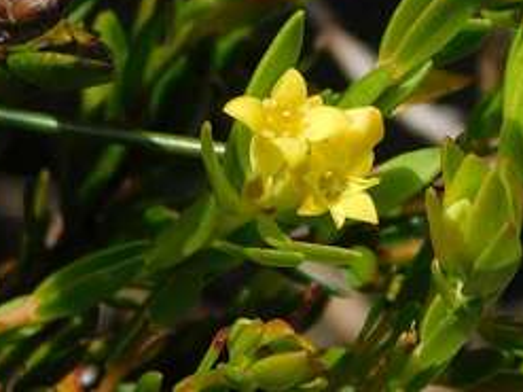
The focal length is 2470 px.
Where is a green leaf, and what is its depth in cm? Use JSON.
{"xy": [263, 87], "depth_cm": 18.4}
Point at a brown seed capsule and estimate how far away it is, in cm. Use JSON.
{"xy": [24, 1], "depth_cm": 17.8}
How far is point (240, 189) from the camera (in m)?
0.18
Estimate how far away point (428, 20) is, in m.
0.19
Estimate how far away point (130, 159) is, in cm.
21.7
